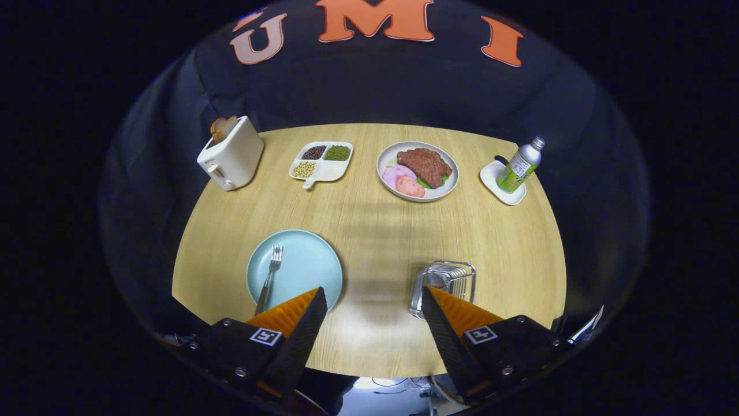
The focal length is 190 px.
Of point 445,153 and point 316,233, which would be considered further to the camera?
point 445,153

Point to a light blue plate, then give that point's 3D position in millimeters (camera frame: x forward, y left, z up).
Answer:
(306, 263), at (339, 132, -105)

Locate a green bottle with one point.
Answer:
(520, 165)

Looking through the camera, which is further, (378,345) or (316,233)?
(316,233)

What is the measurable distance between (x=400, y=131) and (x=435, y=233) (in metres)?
0.399

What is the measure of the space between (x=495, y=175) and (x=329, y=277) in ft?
1.633

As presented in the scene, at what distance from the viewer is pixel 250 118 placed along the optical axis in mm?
640

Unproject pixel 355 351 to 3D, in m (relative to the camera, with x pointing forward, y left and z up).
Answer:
(0.251, 0.033, -0.277)

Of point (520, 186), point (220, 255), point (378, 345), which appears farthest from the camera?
point (520, 186)

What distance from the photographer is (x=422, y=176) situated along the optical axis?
1.378 ft

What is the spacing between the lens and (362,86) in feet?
1.660

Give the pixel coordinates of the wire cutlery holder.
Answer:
(447, 282)

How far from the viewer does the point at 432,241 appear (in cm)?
35.9

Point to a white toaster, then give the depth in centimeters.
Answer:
(232, 155), 36.2 centimeters

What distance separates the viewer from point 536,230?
1.137 ft

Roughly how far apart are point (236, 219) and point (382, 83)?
654 mm

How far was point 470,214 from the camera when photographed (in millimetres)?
385

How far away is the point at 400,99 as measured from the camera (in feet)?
1.775

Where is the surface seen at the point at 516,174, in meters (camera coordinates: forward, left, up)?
(0.337, -0.327, 0.108)

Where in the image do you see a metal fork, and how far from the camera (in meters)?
[272, 268], 0.328 meters

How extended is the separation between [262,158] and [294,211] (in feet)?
0.983

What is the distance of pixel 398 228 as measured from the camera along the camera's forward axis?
37.8 cm
